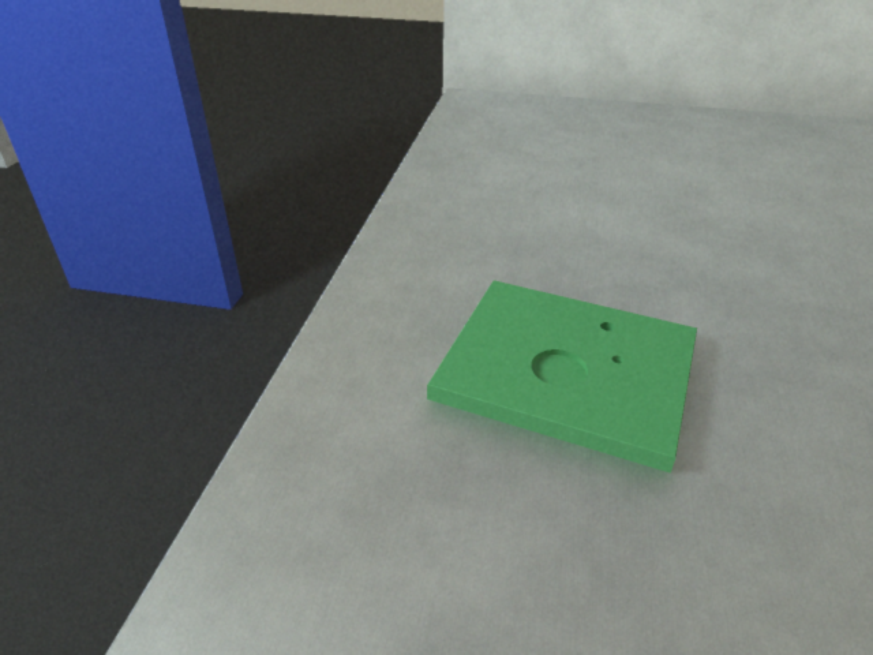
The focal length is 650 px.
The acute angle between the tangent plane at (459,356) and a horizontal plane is 0 deg.
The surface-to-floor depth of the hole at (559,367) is 0.4 centimeters.
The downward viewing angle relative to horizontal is 38 deg.
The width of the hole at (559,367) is 3.1 centimeters.
